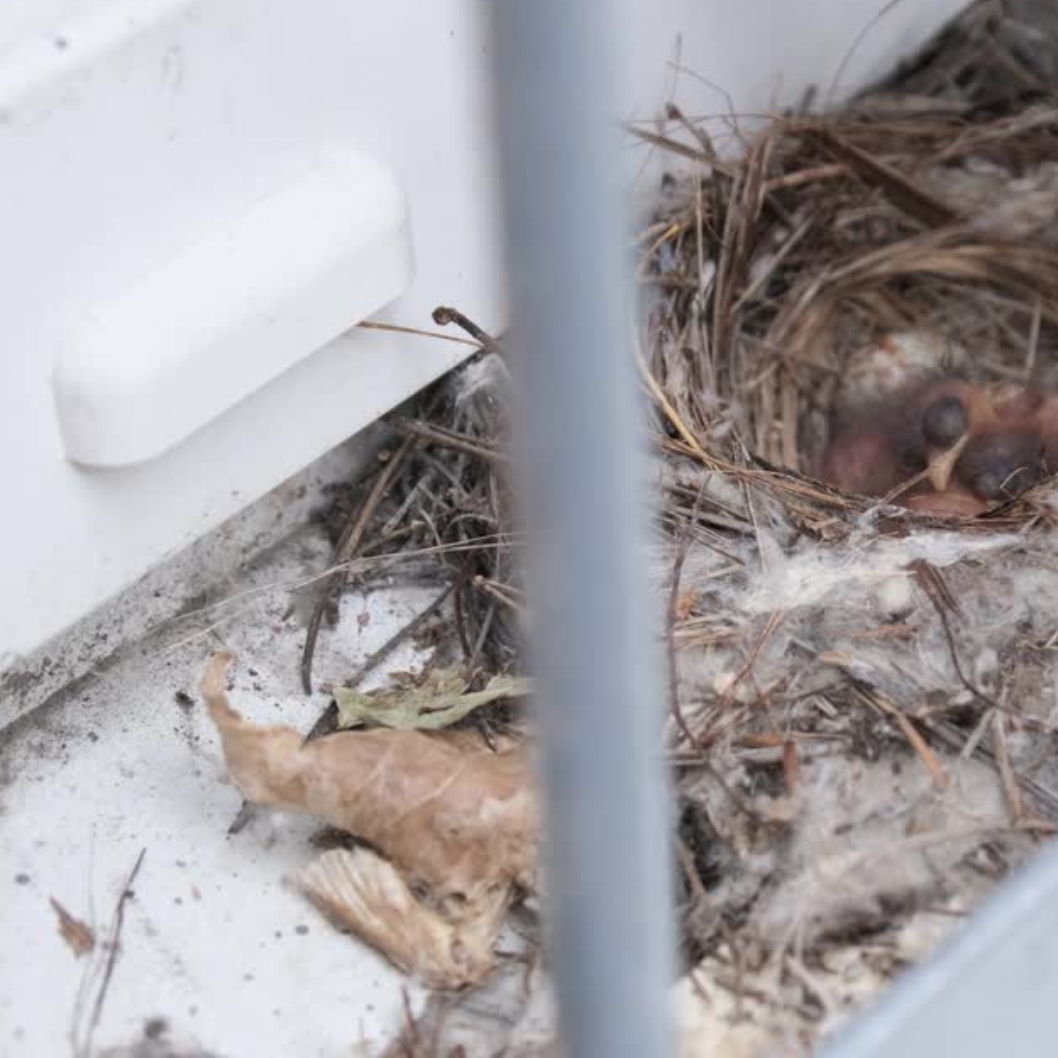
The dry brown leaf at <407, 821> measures 3 centimeters across.
